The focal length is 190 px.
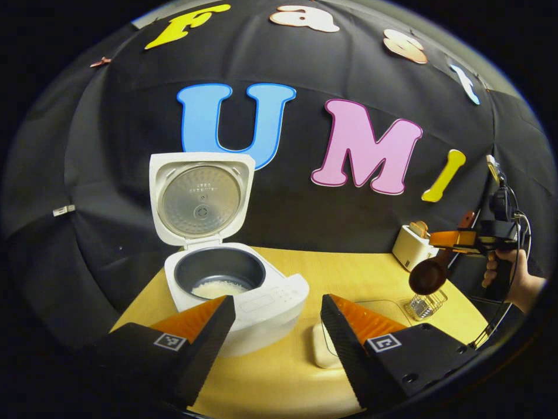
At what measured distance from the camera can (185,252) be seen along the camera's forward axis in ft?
1.356

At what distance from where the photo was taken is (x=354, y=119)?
17.81 inches

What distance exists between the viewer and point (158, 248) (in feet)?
2.252

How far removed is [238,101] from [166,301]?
64.5cm

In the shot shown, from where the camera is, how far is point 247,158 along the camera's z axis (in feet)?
1.369

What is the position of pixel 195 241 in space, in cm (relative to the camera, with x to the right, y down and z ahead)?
(-21.4, 9.0, 44.0)

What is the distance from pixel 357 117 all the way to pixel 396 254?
66.0 centimetres

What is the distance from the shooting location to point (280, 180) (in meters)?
0.561

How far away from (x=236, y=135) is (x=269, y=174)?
0.537ft

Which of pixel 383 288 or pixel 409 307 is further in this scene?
pixel 383 288

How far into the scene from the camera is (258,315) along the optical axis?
0.746 feet

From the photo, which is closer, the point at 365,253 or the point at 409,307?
the point at 409,307

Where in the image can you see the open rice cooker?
[233,280]

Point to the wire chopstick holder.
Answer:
(425, 304)

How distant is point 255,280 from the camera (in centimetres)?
43.7

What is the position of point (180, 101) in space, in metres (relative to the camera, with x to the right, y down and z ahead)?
(-0.286, -0.360, 0.407)

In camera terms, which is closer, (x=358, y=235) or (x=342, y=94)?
(x=342, y=94)

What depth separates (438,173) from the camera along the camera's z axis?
0.530 meters

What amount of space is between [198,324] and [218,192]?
371 mm
